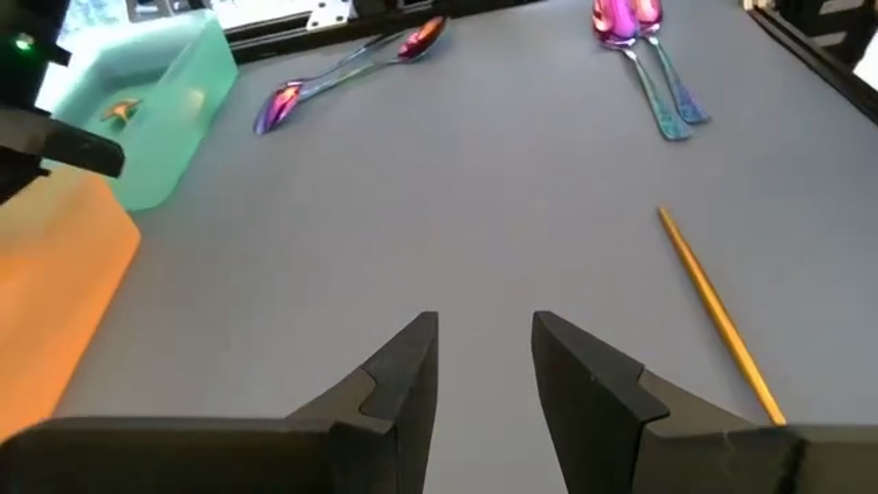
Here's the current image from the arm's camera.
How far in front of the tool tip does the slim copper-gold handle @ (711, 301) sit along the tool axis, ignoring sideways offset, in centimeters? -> Around 11.4 centimeters.
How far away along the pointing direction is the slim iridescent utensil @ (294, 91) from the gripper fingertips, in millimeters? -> Around 363 millimeters.
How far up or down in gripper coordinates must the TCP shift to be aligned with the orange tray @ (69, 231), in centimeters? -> Down by 3.0 centimeters.
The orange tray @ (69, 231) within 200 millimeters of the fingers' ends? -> No.
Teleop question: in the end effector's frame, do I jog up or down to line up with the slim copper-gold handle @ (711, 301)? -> Down.
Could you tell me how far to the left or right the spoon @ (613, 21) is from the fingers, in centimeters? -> Right by 14.5 centimeters.
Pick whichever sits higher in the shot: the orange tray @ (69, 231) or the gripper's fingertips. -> The orange tray @ (69, 231).
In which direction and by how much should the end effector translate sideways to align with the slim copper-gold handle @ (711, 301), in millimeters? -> Right by 131 millimeters.
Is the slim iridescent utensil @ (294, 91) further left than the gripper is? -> Yes.
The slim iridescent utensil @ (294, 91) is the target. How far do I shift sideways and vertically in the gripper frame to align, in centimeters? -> Left by 15.7 centimeters and up by 5.5 centimeters.
